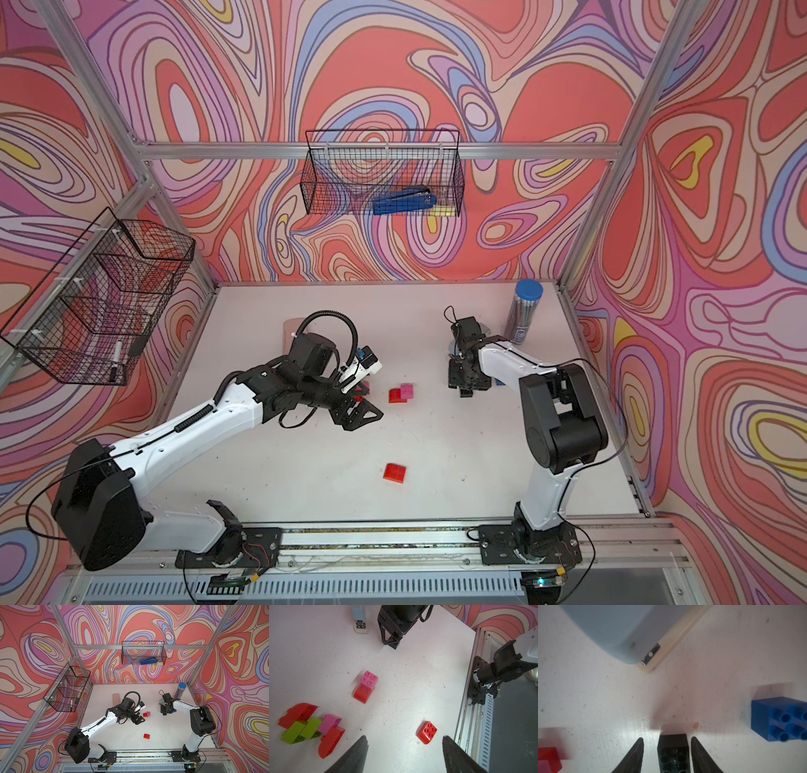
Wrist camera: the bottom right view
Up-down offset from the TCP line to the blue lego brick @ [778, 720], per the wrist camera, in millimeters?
26 mm up relative to the gripper axis.
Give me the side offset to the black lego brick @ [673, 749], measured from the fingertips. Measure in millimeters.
Around 5 mm to the right.
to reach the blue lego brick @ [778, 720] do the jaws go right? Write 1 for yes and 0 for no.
1
